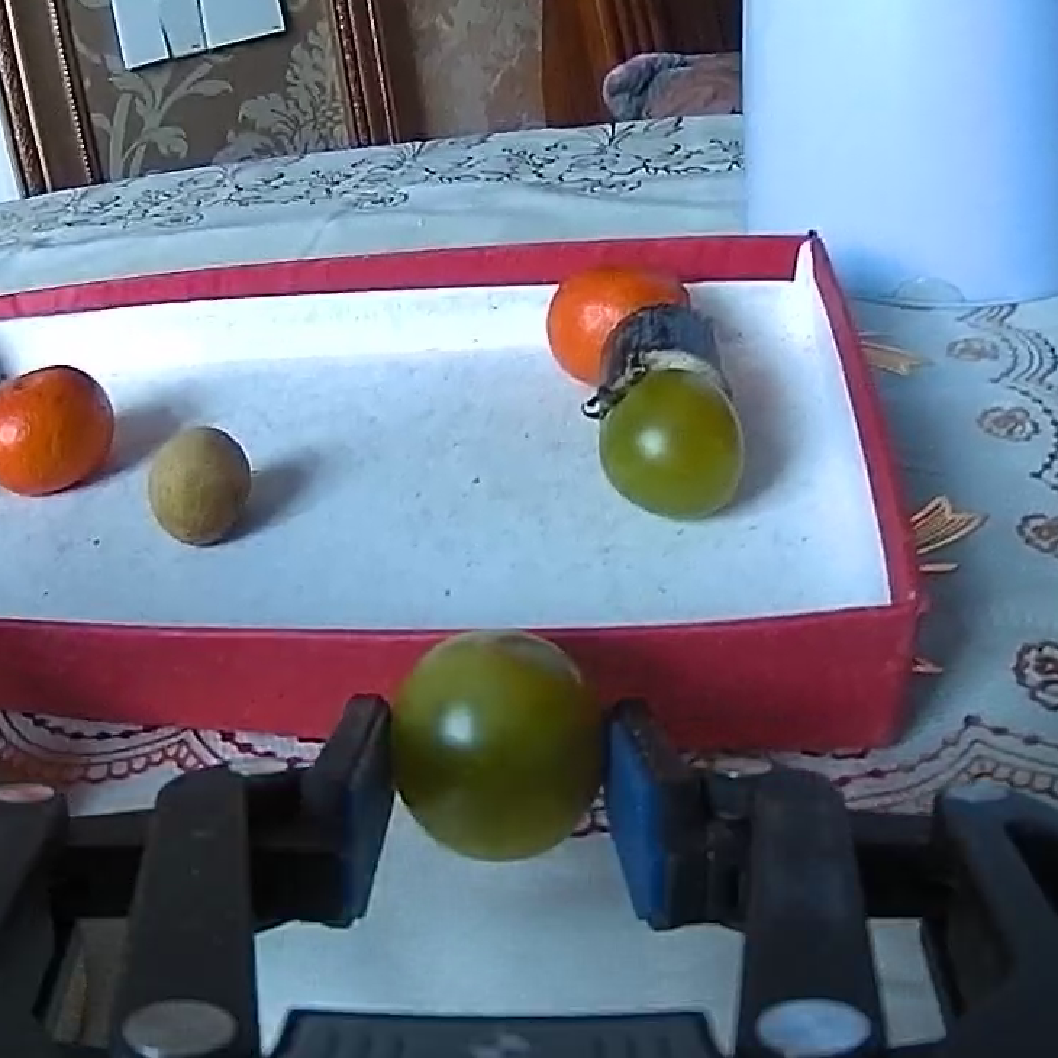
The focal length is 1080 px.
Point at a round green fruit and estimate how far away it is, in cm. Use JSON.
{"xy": [497, 744], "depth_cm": 12.5}
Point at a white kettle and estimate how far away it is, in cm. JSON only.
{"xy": [936, 19], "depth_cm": 32.4}
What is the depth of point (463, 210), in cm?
50.5
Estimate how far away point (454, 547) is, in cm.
25.8
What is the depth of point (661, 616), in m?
0.23
